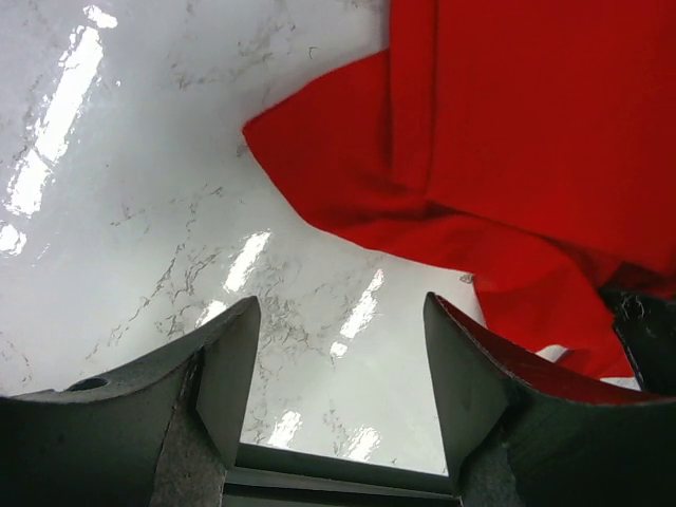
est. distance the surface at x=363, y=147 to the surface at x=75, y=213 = 11.4 cm
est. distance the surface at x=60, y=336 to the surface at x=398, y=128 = 16.3 cm
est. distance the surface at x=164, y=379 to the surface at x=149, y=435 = 1.2 cm
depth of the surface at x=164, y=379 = 7.6 cm
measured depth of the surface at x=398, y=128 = 17.3 cm
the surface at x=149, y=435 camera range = 6.7 cm
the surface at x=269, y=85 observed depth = 15.9 cm
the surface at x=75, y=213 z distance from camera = 15.2 cm
